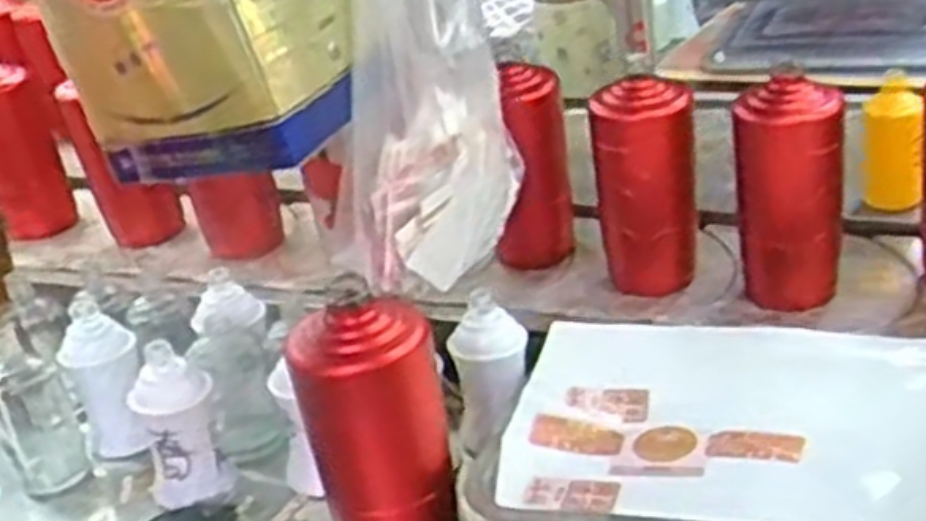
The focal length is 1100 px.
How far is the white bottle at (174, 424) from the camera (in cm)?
78.8
